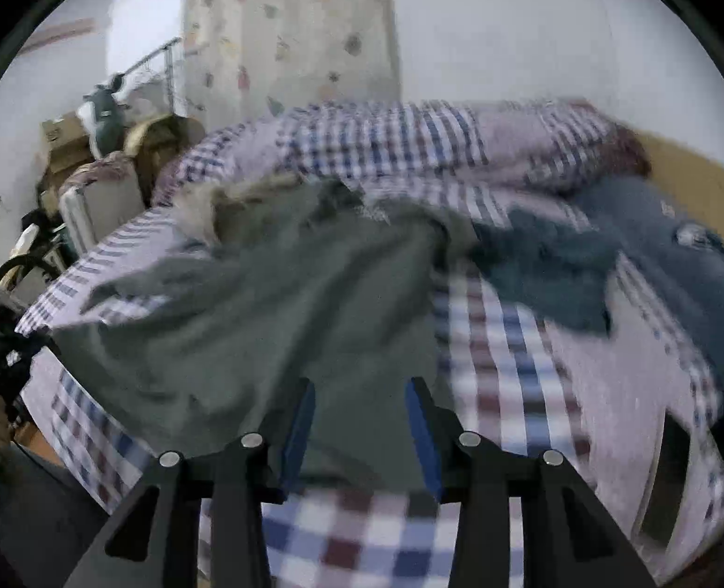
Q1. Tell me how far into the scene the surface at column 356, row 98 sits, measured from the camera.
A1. 109.6 cm

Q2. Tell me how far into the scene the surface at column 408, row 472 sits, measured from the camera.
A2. 17.6 cm

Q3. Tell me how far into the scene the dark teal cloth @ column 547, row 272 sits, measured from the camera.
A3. 35.8 cm

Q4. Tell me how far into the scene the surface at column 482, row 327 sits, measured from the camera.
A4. 32.8 cm

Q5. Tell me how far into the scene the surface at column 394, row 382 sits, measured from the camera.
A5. 23.5 cm

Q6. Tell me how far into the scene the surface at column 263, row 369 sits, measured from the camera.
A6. 25.3 cm

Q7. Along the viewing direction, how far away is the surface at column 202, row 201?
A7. 47.4 cm

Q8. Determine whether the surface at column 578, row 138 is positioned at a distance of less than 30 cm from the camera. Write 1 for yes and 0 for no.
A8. 0

